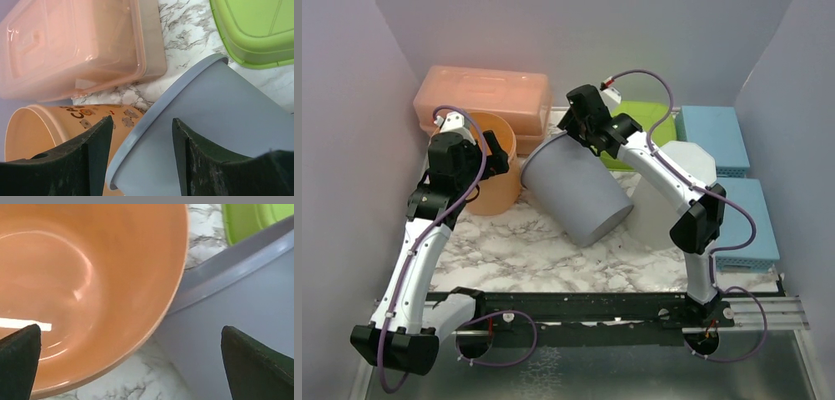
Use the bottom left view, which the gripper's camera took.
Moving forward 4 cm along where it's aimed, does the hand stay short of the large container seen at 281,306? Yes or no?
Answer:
yes
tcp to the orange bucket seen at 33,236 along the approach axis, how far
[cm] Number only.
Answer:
21.6
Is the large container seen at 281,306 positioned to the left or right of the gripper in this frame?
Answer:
right
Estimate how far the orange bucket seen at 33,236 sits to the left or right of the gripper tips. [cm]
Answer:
left: 13.1
